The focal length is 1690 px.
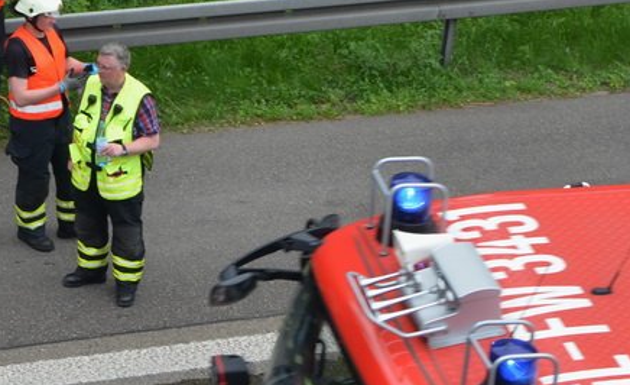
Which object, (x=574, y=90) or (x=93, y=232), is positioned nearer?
(x=93, y=232)

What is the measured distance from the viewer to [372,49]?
12.9 meters

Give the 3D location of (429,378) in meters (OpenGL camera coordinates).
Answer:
(0.35, -0.57, -5.22)

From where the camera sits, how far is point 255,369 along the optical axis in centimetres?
908

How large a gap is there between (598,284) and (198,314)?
4.25 metres

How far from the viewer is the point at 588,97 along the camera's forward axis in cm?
1285

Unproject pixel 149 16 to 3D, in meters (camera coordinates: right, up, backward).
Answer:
(-1.18, 1.25, -12.03)

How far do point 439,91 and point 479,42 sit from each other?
2.99 ft

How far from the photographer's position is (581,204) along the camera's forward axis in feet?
20.5

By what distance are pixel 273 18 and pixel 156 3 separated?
1289 millimetres

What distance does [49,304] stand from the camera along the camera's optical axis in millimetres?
9640

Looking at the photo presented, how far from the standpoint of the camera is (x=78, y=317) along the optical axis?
955 centimetres

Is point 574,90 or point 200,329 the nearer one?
point 200,329

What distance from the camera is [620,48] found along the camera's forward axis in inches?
536

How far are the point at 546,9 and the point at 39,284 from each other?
5.09 m

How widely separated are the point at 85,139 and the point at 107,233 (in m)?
0.64

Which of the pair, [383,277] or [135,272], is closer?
[383,277]

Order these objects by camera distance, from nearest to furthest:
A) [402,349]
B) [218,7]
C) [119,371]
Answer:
[402,349]
[119,371]
[218,7]

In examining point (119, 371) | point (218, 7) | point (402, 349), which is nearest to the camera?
point (402, 349)

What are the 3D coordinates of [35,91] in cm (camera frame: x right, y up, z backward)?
(-166, 60, -1001)

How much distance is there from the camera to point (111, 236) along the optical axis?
9858mm

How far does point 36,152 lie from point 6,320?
1164 millimetres

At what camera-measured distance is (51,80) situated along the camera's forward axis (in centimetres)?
1005
